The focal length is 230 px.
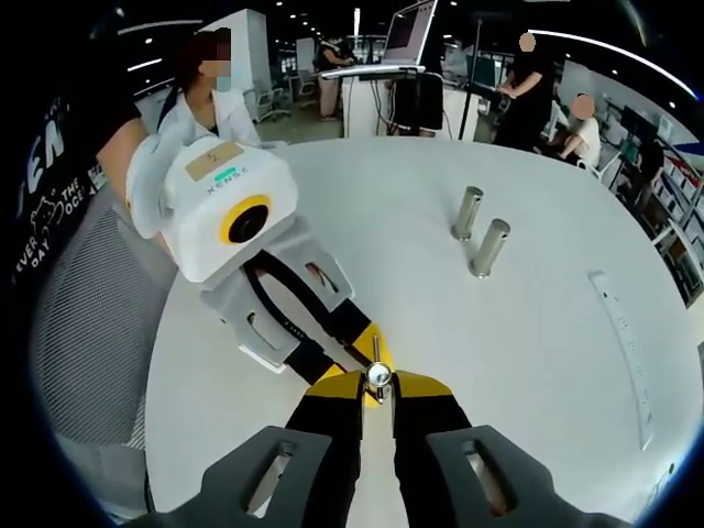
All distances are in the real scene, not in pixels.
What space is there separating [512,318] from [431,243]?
122mm

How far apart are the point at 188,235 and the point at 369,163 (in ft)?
1.222

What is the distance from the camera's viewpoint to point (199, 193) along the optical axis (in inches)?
2.61

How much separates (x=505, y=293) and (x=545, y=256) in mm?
107

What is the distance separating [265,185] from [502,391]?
216 millimetres

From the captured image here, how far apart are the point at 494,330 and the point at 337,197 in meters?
0.259

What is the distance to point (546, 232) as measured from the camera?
10.93 inches

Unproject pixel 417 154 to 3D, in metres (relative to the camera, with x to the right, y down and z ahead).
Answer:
(0.100, -0.228, 0.416)

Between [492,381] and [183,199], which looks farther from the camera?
[492,381]

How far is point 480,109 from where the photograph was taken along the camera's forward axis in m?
1.516

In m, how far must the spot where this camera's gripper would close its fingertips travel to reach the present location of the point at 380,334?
0.027

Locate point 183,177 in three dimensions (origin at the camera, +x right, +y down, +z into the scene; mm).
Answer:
(-75, -38, 68)

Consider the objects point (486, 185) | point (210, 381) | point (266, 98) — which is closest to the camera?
point (210, 381)

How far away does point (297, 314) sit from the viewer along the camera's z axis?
20.2 cm

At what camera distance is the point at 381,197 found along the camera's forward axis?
314 millimetres

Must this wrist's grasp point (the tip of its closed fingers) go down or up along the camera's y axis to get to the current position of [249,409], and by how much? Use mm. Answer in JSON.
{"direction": "down", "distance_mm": 51}

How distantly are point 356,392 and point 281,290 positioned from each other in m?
0.154

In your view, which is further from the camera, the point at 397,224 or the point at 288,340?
the point at 397,224

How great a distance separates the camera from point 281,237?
0.451 feet

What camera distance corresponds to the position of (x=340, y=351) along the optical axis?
0.180 metres

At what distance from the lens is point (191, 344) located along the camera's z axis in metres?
0.175

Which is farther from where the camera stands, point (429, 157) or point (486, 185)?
point (429, 157)

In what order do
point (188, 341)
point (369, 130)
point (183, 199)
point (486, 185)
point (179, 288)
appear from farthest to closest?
1. point (369, 130)
2. point (486, 185)
3. point (179, 288)
4. point (188, 341)
5. point (183, 199)

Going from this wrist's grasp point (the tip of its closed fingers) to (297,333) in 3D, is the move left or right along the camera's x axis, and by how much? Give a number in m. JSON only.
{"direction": "left", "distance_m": 0.045}

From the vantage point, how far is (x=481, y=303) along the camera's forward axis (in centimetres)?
20.7

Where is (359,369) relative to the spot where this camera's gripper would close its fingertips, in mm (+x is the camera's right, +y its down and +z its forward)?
(-10, 16, 45)

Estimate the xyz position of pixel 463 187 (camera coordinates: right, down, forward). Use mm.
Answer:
(157, -133, 340)
